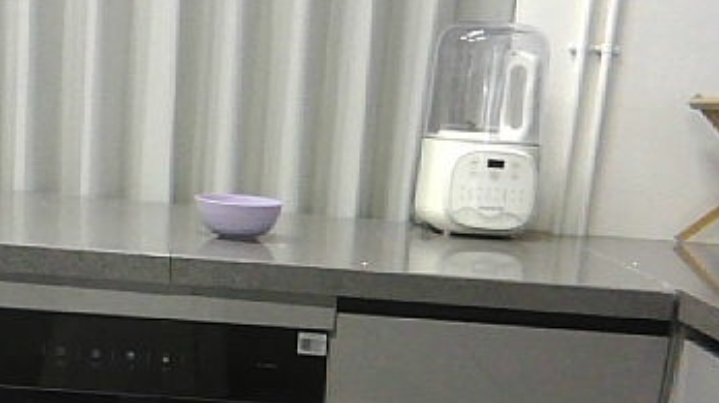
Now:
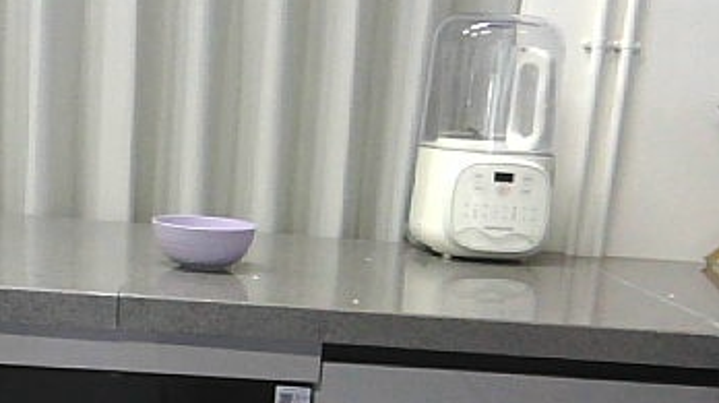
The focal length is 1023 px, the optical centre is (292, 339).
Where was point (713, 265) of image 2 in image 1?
[684, 243]
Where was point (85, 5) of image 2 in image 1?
[134, 13]
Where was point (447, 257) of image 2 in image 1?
[447, 233]
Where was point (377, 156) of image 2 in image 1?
[387, 145]
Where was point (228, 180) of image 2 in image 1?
[256, 166]
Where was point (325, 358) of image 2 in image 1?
[339, 309]
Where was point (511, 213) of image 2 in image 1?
[502, 195]
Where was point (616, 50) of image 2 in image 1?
[598, 53]
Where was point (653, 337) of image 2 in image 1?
[610, 294]
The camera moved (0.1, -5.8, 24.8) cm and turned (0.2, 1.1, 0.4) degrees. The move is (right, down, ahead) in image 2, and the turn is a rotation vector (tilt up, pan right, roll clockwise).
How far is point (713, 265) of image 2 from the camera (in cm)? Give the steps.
In image 1: (684, 243)
Lens distortion: small
Corrected for the turn = (684, 243) rotated by (-0.2, -1.1, -0.4) degrees = (661, 245)
Shift in x = 661 - 713 = -52 px
Pixels from centre = 661 - 292 = 369 px
Depth = (focal length · move right - pixels from centre · move ahead) / shift = (1023 · 0.1 - 369 · 24.8) / (-52) = (102.3 - 9151.2) / (-52) = -9048.9 / (-52) = 174.0 cm
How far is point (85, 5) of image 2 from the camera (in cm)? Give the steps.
In image 1: (134, 13)
Lens distortion: small
Corrected for the turn = (134, 13) rotated by (-0.2, -1.1, -0.4) degrees = (112, 17)
Shift in x = 112 - 85 = 27 px
Pixels from centre = 112 - 292 = -180 px
Depth = (focal length · move right - pixels from centre · move ahead) / shift = (1023 · 0.1 - (-180) · 24.8) / 27 = (102.3 - (-4464)) / 27 = 4566.3 / 27 = 169.1 cm
